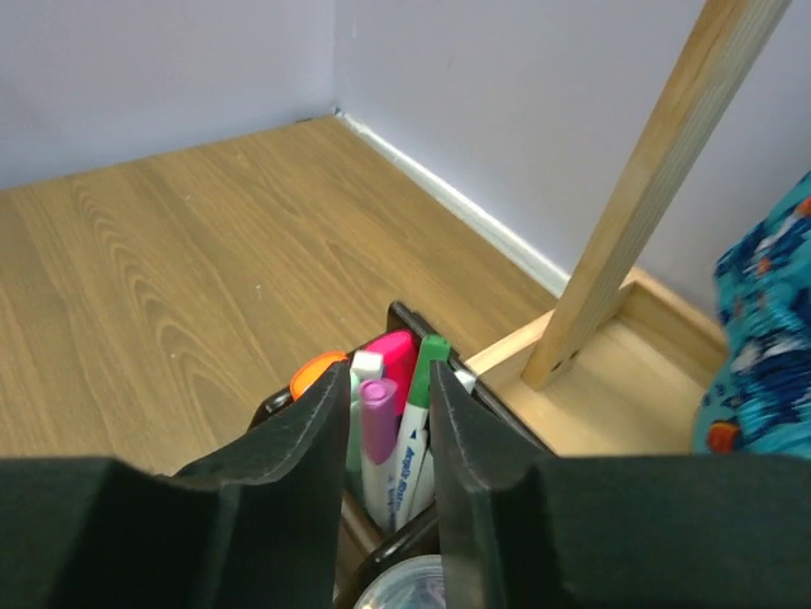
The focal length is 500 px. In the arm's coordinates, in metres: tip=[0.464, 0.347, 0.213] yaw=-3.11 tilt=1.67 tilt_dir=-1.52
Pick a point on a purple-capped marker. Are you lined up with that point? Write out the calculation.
Purple-capped marker: at (378, 405)
Going straight down, the gripper lands at: (372, 470)
Offset right in the image ≈ -0.001 m
Offset up in the image ≈ 0.011 m
Image right, in the arm's axes = (cos(yaw), sin(yaw)) = (cos(-3.11), sin(-3.11)) = (-1.000, -0.032)
Image up, in the arm's axes = (-sin(yaw), cos(yaw)) = (0.032, -1.000)
Move = offset right · image right + offset up · image up = -0.001 · (-1.000, -0.032) + 0.011 · (0.032, -1.000) = (0.001, -0.011) m
New position = tip + move = (0.464, 0.347) + (0.001, -0.011) = (0.465, 0.336) m
Distance to move = √(0.001² + (-0.011)²) = 0.011 m
Lined up (within 0.02 m)? 0.011 < 0.02, so yes
